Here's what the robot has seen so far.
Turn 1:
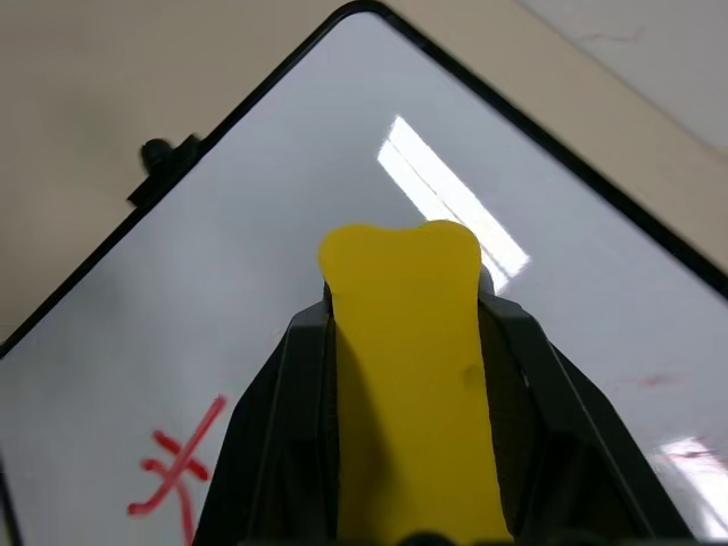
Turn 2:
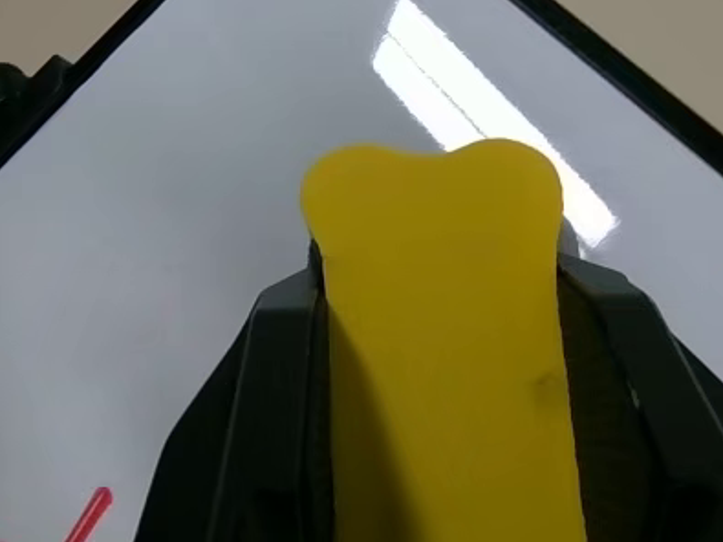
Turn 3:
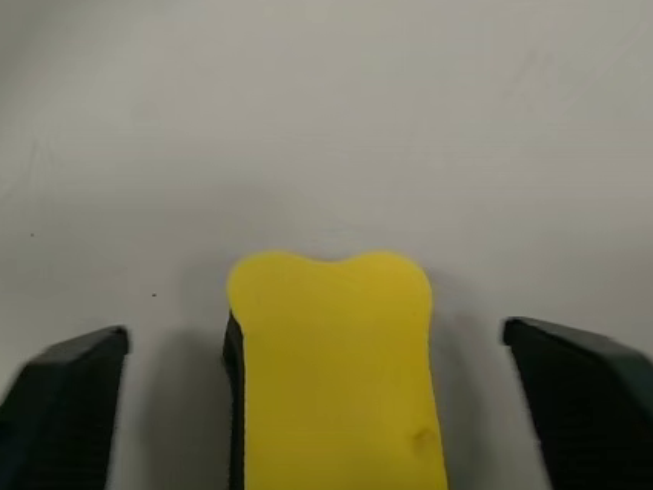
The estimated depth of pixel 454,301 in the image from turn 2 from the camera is 0.091 m.
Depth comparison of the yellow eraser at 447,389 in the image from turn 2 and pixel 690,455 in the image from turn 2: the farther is the yellow eraser at 447,389 in the image from turn 2.
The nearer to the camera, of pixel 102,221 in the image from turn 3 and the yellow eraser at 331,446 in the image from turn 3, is the yellow eraser at 331,446 in the image from turn 3.
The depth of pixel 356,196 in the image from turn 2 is 0.093 m.
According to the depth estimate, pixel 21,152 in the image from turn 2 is 0.133 m from the camera.
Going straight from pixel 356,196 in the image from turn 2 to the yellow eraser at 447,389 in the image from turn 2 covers 0.027 m.
